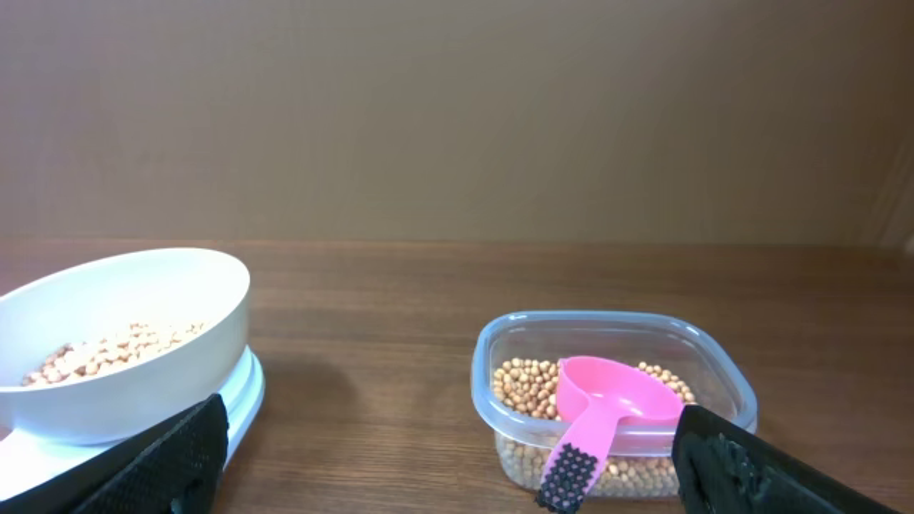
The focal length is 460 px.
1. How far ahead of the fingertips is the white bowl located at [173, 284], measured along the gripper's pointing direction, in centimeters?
Approx. 26.2 centimeters
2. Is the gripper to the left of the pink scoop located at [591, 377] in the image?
Yep
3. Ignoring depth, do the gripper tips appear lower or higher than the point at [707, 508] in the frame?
Higher
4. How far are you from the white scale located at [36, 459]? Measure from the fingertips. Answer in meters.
Approx. 0.322 meters
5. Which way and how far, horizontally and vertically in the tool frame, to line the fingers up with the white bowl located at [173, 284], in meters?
0.231 meters left; 0.108 meters down
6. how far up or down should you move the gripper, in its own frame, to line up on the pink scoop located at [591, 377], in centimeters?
13.5 centimeters down
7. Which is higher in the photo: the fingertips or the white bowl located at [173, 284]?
The white bowl located at [173, 284]
